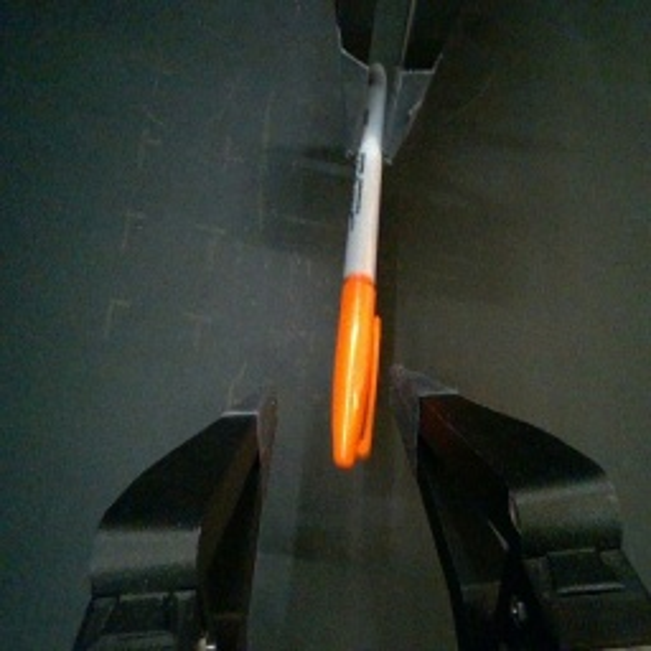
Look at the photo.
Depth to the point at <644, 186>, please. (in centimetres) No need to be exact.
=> 20
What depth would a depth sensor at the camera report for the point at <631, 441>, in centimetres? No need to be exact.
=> 17
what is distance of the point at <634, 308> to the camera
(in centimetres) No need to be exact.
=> 18
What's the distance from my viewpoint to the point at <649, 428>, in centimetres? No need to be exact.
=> 17
